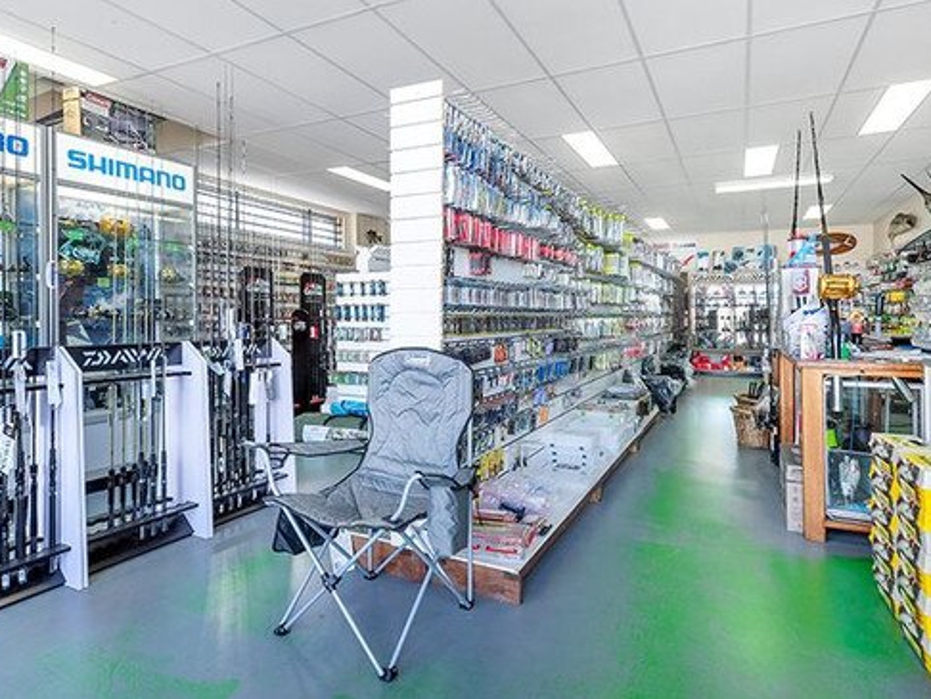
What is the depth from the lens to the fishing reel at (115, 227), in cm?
399.6
